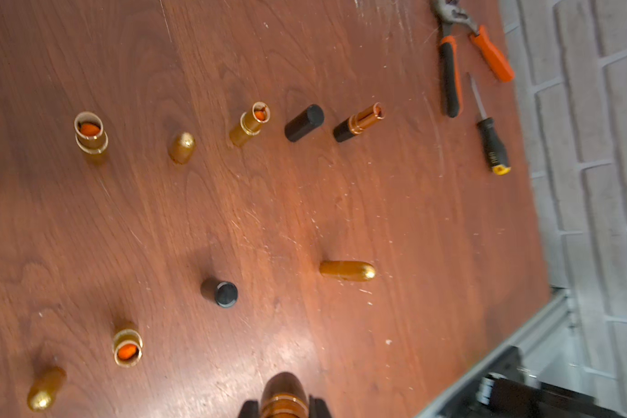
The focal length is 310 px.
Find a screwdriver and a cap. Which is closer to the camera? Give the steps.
Screwdriver: at (493, 147), depth ≈ 49.2 cm
Cap: at (309, 119), depth ≈ 29.3 cm
Compare the depths: 29.3 < 49.2
Closer: cap
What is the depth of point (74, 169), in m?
0.241
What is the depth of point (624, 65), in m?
0.472
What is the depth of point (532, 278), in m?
0.566
